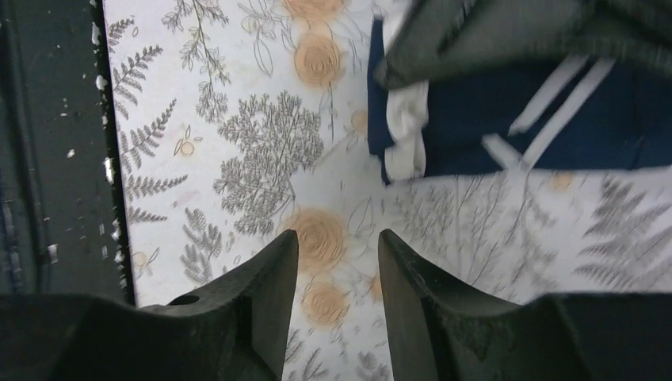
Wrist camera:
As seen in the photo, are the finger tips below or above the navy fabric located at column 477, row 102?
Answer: Below.
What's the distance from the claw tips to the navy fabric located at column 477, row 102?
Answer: 11.7 cm.
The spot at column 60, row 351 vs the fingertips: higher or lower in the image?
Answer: Lower.
